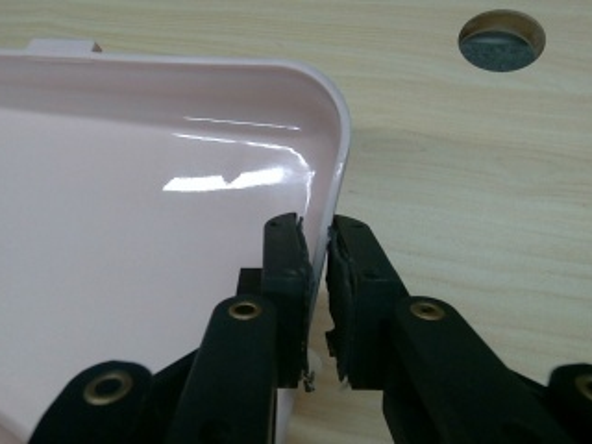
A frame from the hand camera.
more remote of the point at [579, 121] and the point at [174, 272]: point at [579, 121]
camera depth of the point at [396, 195] (inches): 9.2
depth to the point at [576, 60] (inches): 9.6
the point at [137, 160] observed depth (inches): 7.2
more distant: the point at [172, 182] or the point at [396, 189]: point at [396, 189]
